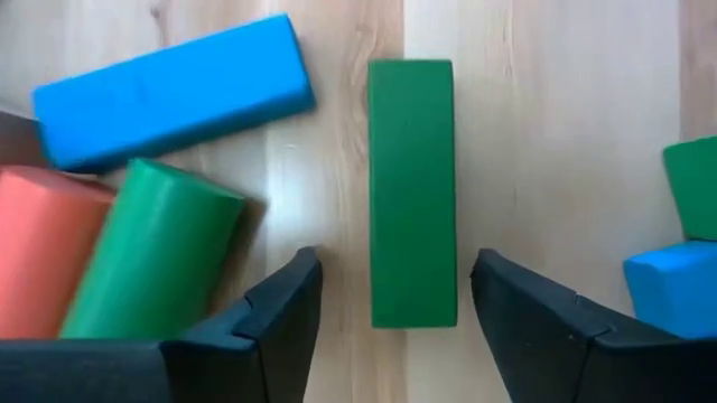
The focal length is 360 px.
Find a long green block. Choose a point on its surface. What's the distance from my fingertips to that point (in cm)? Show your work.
Where the fingertips would meet: at (395, 268), depth ≈ 11.0 cm
Long green block: at (415, 300), depth ≈ 10.1 cm
Ahead = object depth - fingertip depth = 10.1 - 11.0 = -0.9 cm
Right of the fingertips ≈ 0.5 cm
Down from the fingertips ≈ 0.8 cm
Distance = √(ahead² + right² + down²) = √((-0.9)² + 0.5² + 0.8²) = 1.3 cm
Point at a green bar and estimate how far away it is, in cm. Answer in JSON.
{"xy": [150, 279], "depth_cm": 8.6}
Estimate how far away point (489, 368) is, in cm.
11.2
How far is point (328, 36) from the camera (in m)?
0.113
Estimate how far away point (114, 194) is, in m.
0.105
